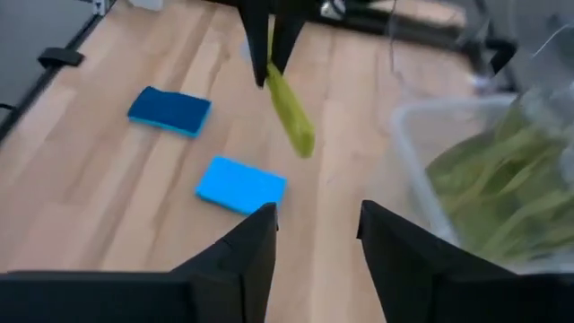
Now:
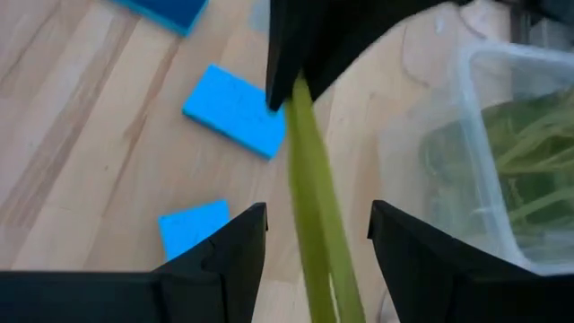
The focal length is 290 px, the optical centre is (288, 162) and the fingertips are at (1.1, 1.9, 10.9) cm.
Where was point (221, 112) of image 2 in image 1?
[226, 191]
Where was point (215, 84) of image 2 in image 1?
[220, 170]
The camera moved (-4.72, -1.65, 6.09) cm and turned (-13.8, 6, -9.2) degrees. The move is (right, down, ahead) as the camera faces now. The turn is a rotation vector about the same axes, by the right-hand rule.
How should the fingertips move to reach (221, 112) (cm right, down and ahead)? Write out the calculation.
In image 1: (226, 191)
Lens distortion: small
Corrected for the turn = (226, 191) rotated by (13.8, -6, 9.2) degrees = (194, 108)
Parallax in x = 194 - 221 = -27 px
Pixels from centre = 194 - 288 = -94 px
Depth = (focal length * move right - pixels from centre * move ahead) / parallax = (290 * (-4.72) - (-94) * 6.09) / (-27) = (-1368.8 - (-572.46)) / (-27) = -796.34 / (-27) = 29.5 cm
Right of the camera = (x - centre x) * depth / focal length = (221 - 288) * 29.5 / 290 = -6.8 cm
Down from the camera = (y - centre y) * depth / focal length = (112 - 162) * 29.5 / 290 = -5.1 cm
Offset = (right, down, depth) - fingertips = (-6.8, -5.1, 29.5) - (1.1, 1.9, 10.9) = (-7.9, -7.0, 18.6) cm
Would closing now pinch that exact spot? no
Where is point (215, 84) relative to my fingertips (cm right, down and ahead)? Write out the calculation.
In image 1: (220, 170)
Lens distortion: small
Corrected for the turn = (220, 170) rotated by (13.8, -6, 9.2) degrees = (190, 84)
Parallax in x = 190 - 215 = -25 px
Pixels from centre = 190 - 288 = -98 px
Depth = (focal length * move right - pixels from centre * move ahead) / parallax = (290 * (-4.72) - (-98) * 6.09) / (-25) = (-1368.8 - (-596.82)) / (-25) = -771.98 / (-25) = 30.9 cm
Right of the camera = (x - centre x) * depth / focal length = (215 - 288) * 30.9 / 290 = -7.8 cm
Down from the camera = (y - centre y) * depth / focal length = (84 - 162) * 30.9 / 290 = -8.3 cm
Offset = (right, down, depth) - fingertips = (-7.8, -8.3, 30.9) - (1.1, 1.9, 10.9) = (-8.9, -10.2, 20.0) cm
Would closing now pinch that exact spot? no
